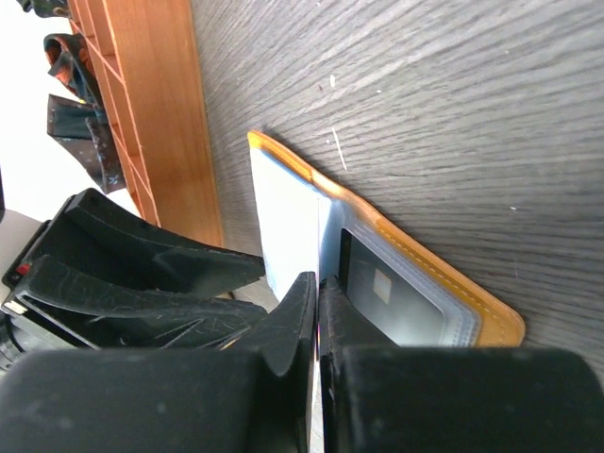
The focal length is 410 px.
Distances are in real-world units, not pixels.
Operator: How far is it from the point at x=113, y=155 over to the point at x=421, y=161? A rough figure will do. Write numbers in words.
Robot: four hundred eight millimetres
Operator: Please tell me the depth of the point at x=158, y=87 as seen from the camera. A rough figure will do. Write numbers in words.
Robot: two hundred sixty-eight millimetres
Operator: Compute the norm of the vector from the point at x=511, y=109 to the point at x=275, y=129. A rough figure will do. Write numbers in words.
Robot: one hundred twenty-nine millimetres
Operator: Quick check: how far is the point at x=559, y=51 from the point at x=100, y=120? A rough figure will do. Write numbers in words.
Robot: four hundred forty-six millimetres
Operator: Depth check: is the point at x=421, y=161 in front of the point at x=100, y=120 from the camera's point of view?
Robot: yes
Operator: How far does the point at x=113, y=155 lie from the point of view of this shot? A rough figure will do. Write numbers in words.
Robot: four hundred forty-seven millimetres
